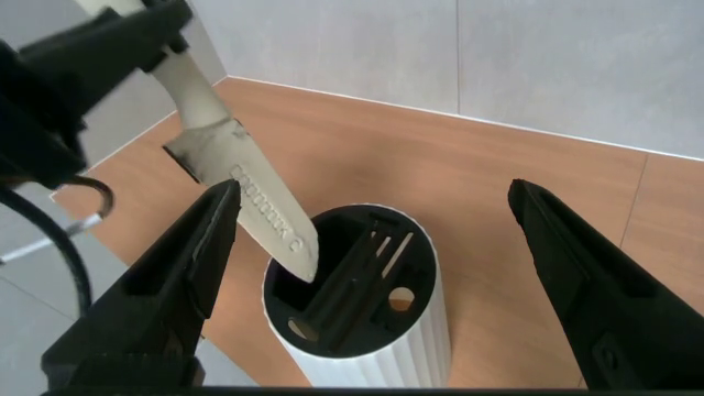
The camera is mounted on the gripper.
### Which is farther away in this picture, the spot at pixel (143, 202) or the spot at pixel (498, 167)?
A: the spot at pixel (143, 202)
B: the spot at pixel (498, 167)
A: the spot at pixel (143, 202)

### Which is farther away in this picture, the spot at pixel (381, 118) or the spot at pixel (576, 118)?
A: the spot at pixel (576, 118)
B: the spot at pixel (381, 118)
B: the spot at pixel (381, 118)

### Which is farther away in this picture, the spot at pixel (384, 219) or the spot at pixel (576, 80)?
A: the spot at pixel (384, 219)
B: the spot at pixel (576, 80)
B: the spot at pixel (576, 80)

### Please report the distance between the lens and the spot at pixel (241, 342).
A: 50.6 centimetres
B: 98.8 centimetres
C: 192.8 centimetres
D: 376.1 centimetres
A: 50.6 centimetres

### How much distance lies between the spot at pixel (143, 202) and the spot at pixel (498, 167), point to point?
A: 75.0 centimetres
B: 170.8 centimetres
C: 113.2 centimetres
A: 75.0 centimetres

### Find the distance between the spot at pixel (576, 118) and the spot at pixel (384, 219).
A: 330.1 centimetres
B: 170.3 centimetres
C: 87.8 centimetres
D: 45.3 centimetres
D: 45.3 centimetres

